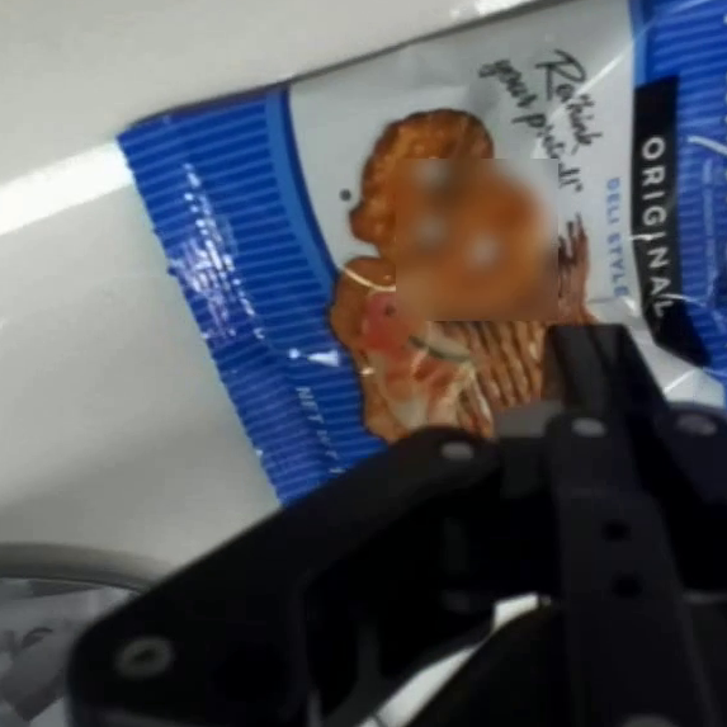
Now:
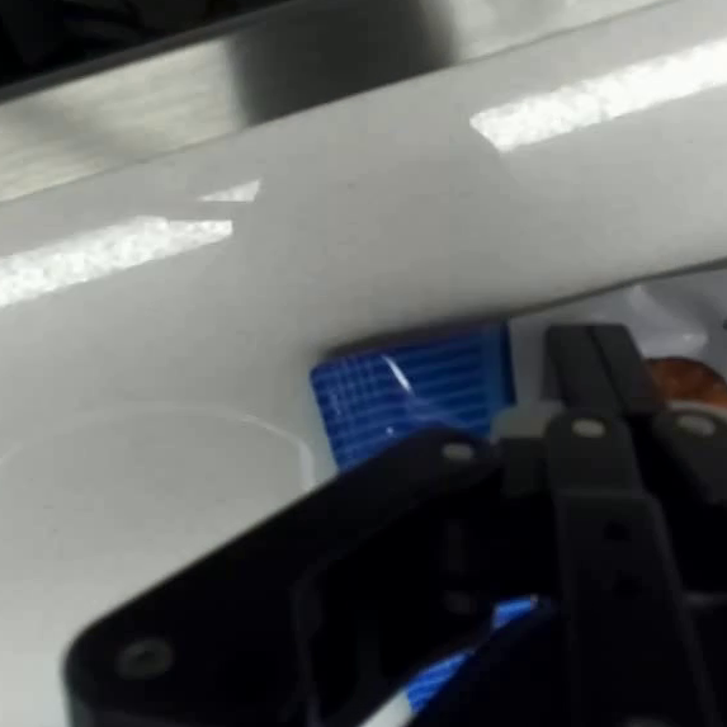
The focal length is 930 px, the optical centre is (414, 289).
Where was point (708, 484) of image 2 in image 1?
on the gripper
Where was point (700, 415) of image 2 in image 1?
on the gripper
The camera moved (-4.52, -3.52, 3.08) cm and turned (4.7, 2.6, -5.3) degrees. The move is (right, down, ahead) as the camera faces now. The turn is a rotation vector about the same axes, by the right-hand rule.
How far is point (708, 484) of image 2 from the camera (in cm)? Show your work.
In image 1: it moves with the camera, so can't triangulate
Estimated depth ≈ 11.2 cm
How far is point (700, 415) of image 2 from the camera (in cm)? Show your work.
In image 1: it moves with the camera, so can't triangulate
Estimated depth ≈ 12.9 cm
